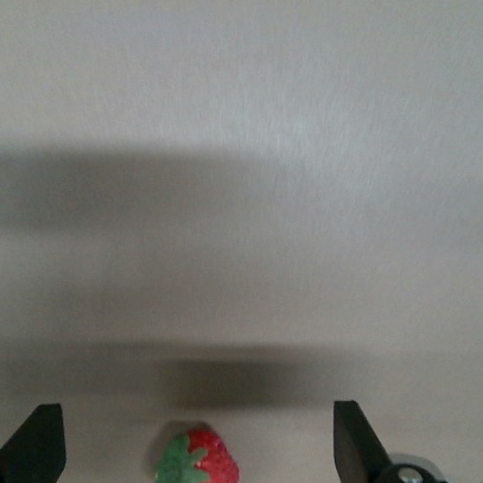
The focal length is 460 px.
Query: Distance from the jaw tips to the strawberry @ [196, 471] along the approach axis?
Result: 6 mm
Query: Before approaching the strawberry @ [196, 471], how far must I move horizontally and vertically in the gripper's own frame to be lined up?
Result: left 2 mm and down 28 mm
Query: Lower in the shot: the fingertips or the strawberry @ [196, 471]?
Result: the strawberry @ [196, 471]
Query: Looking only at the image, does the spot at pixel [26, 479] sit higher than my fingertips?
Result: no
